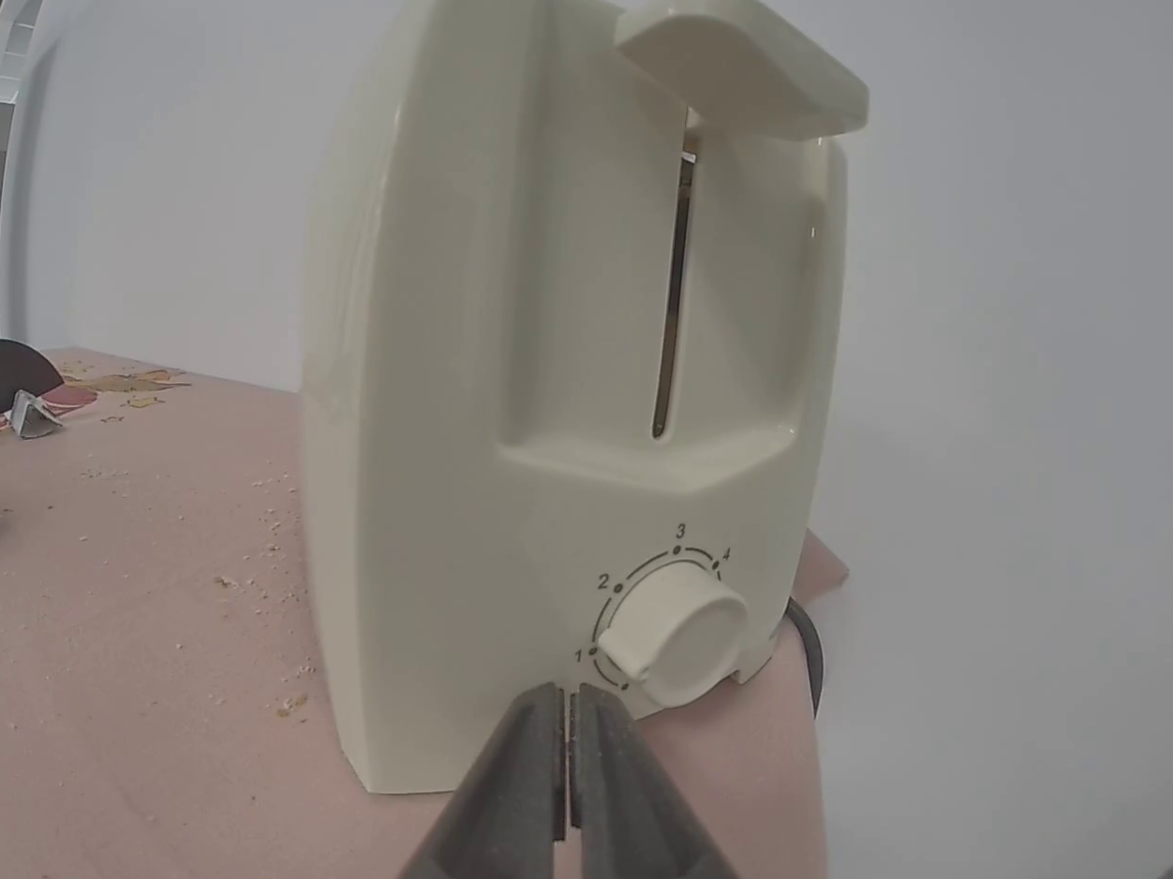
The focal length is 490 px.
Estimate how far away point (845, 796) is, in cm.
34.0
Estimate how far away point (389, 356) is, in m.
0.066
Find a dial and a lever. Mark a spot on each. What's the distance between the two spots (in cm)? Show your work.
Dial: at (665, 630), depth ≈ 8.7 cm
Lever: at (743, 61), depth ≈ 5.9 cm
Gap in the image plane ≈ 9.3 cm
Depth gap = 8.7 − 5.9 = 2.8 cm
Distance = √(gap in the image plane² + depth gap²) = √(9.3² + 2.8²) = 9.7 cm
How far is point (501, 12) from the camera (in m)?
0.060
